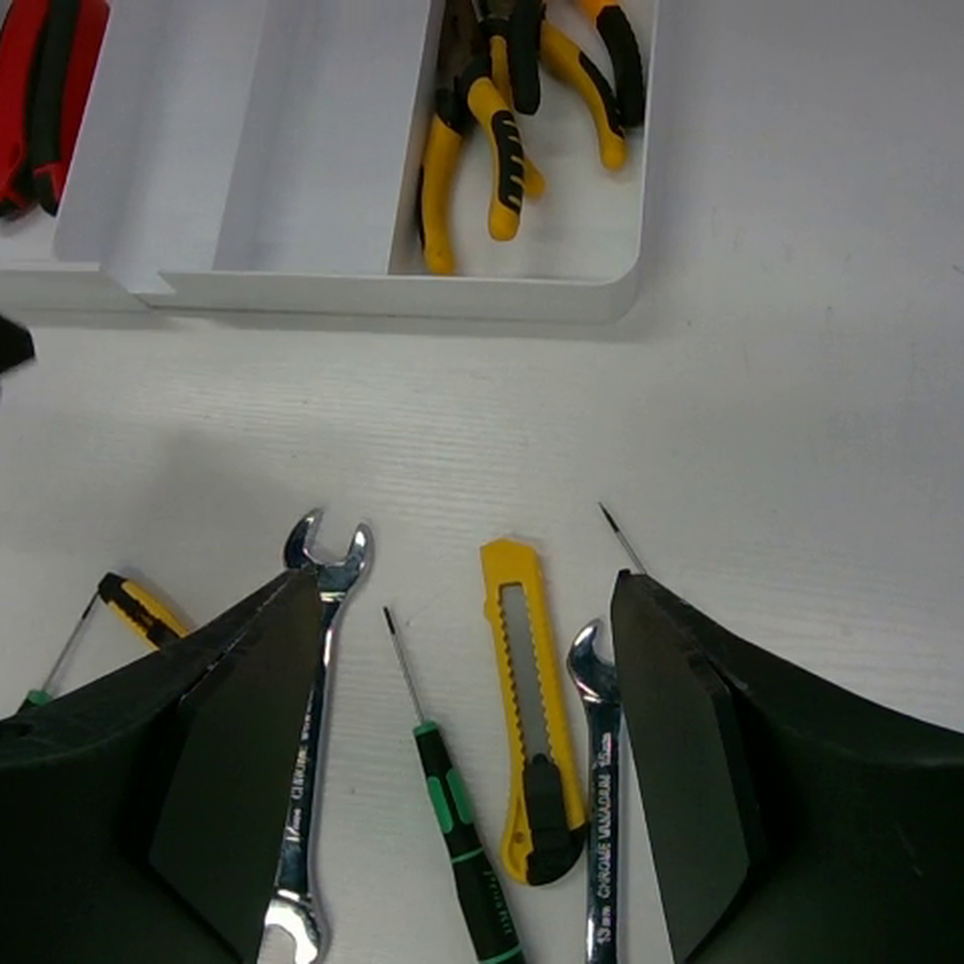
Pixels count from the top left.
- Suppose you tipped the photo onto its side so its top edge faced right. Which of the long wrench @ 595,677 or the silver wrench @ 292,912 would sit nearer the right edge?
- the long wrench
- Does nudging the long wrench @ 595,677 on its right side, as the camera sees it, move it farther or closer, relative to the silver wrench @ 292,912?
- closer
- If the centre marker had to be moved to sit on the silver wrench @ 292,912, should the marker go left or right?
- left
